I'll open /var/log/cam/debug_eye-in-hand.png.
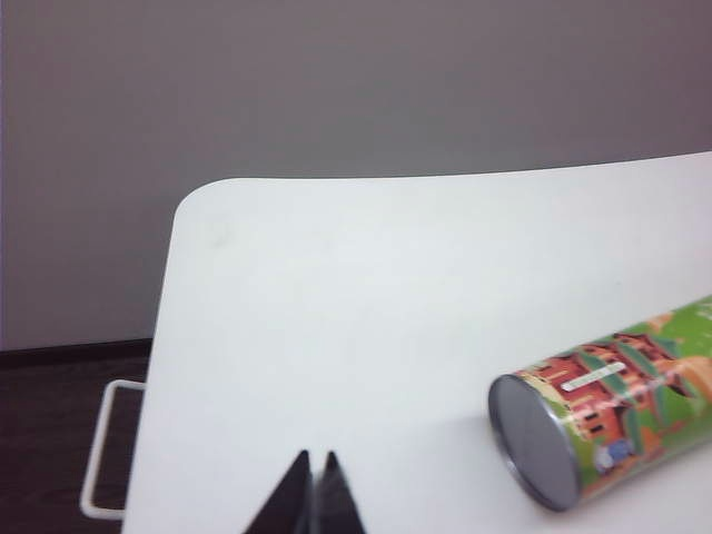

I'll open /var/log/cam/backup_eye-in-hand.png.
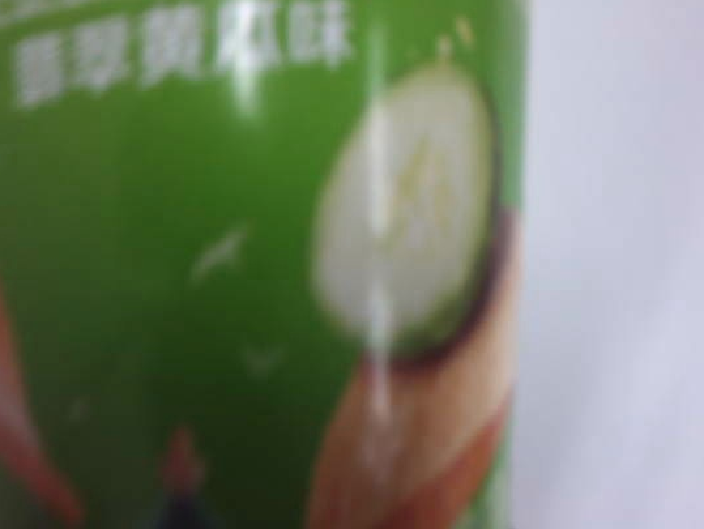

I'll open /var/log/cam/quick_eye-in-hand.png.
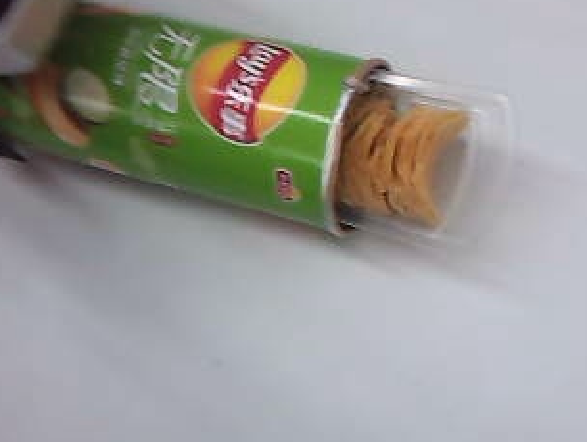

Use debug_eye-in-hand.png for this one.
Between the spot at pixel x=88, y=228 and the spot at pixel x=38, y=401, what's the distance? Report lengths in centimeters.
That's roughly 54.4 centimeters.

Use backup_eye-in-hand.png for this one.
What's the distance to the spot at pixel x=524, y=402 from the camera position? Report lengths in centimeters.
Roughly 14.2 centimeters from the viewpoint.

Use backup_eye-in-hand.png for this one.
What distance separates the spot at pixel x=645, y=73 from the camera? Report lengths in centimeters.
About 13.0 centimeters.

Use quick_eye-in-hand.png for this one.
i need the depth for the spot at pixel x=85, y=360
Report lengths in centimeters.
The camera is 39.1 centimeters from the spot at pixel x=85, y=360.

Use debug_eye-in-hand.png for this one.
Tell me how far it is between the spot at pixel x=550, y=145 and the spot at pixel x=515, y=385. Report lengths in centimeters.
That's roughly 74.7 centimeters.

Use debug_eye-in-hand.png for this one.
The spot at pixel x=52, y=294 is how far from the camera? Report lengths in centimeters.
The depth is 101.6 centimeters.

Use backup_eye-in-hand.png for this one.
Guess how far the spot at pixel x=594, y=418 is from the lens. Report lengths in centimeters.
14.4 centimeters or so.

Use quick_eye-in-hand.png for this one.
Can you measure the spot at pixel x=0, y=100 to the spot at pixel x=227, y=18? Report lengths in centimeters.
Roughly 11.8 centimeters in a straight line.

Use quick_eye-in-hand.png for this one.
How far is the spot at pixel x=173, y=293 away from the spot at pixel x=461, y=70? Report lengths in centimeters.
It's about 16.0 centimeters.

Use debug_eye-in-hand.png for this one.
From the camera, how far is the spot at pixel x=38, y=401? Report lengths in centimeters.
118.8 centimeters, roughly.

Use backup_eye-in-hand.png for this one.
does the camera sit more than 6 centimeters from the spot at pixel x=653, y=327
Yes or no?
Yes

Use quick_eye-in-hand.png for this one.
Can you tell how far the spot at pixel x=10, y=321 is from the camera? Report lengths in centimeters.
41.2 centimeters, roughly.

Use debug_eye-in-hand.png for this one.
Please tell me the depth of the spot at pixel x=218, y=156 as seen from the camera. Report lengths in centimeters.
Maybe 83.5 centimeters.

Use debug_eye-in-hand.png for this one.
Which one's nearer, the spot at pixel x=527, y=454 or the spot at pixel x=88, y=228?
The spot at pixel x=527, y=454 is closer.

